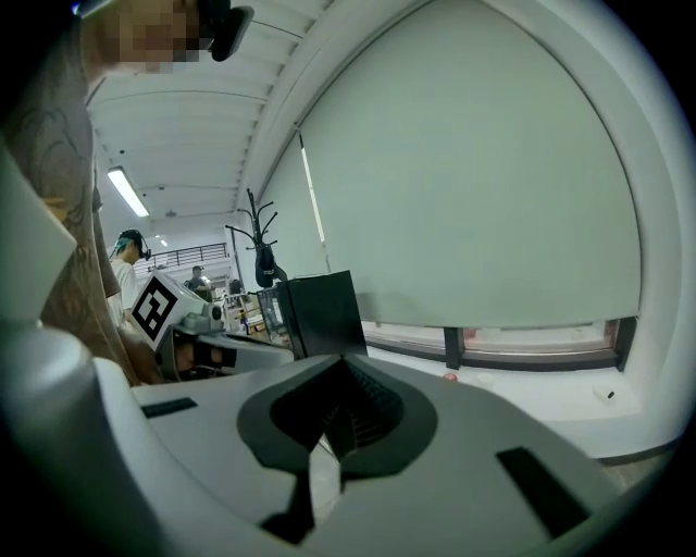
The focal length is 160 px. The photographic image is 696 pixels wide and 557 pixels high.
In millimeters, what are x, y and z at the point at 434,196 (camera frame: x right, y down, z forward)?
(382, -348, 627)

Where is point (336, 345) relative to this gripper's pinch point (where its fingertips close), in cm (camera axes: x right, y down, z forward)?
(-4.1, 26.9, 62.2)

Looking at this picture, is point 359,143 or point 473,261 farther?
point 359,143

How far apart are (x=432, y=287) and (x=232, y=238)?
559.7cm

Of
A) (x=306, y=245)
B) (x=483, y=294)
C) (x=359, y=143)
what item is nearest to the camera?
(x=483, y=294)

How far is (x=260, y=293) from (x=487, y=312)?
1.06 m

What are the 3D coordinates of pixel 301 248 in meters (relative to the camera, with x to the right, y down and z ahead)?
(-0.452, -0.276, 1.605)

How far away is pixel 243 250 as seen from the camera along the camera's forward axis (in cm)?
336.3

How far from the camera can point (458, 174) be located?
1.735ft

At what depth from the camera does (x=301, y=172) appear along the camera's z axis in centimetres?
135.0

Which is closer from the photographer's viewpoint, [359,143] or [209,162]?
[359,143]

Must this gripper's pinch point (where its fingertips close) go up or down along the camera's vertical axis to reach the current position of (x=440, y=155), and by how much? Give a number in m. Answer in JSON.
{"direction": "up", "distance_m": 0.571}

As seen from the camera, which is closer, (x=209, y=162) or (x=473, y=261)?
(x=473, y=261)

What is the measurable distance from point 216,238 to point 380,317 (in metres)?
6.27

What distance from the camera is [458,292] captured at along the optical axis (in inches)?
24.98

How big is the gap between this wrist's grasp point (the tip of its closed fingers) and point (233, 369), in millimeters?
119

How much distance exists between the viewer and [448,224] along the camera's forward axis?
61.3 centimetres

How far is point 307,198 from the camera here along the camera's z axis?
1.36 m

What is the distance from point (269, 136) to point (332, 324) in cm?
198.1

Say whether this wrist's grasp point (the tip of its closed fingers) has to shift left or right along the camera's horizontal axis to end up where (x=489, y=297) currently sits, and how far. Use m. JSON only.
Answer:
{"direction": "right", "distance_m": 0.580}

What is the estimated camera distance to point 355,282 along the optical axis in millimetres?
1134

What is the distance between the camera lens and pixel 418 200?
0.69 meters

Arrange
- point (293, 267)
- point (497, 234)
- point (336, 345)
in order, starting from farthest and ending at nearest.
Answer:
point (293, 267) > point (336, 345) > point (497, 234)

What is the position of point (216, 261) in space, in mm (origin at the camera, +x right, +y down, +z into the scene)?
(-4486, -498, 4811)

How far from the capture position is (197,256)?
441.6cm

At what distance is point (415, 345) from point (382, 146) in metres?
1.23

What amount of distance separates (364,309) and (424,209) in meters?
0.73
